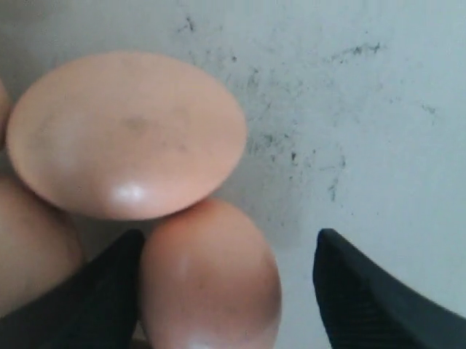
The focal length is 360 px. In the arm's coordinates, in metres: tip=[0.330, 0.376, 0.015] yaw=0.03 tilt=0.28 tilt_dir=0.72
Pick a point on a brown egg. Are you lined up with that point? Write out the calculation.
Brown egg: at (212, 279)
Where the gripper would land: (230, 254)
Offset right in the picture: about -0.013 m
Offset up in the picture: about 0.009 m, after correcting for the viewing angle (in raw pixels, the point is below the landing spot)
Picture right, in the arm's axes = (cos(yaw), sin(yaw)) = (cos(0.03), sin(0.03)) = (1.000, 0.030)
Picture up, in the arm's axes = (-sin(yaw), cos(yaw)) = (-0.030, 1.000)
Move = offset right * picture right + offset up * picture up = -0.013 * (1.000, 0.030) + 0.009 * (-0.030, 1.000) = (-0.013, 0.009) m
Goal = tip + move = (0.330, 0.376) + (-0.013, 0.009) = (0.317, 0.385) m
Distance to move = sqrt((-0.013)^2 + 0.009^2) = 0.016 m
Lined up (within 0.02 m)? 0.016 < 0.02, so yes
